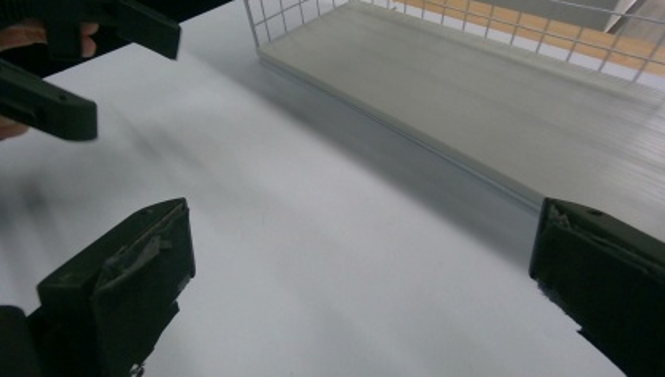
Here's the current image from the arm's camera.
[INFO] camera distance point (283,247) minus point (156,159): -6.6 cm
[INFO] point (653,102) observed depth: 26.0 cm
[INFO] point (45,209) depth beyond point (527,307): 7.9 cm
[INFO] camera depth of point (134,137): 31.2 cm
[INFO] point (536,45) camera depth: 33.9 cm
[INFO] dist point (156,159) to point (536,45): 37.2 cm
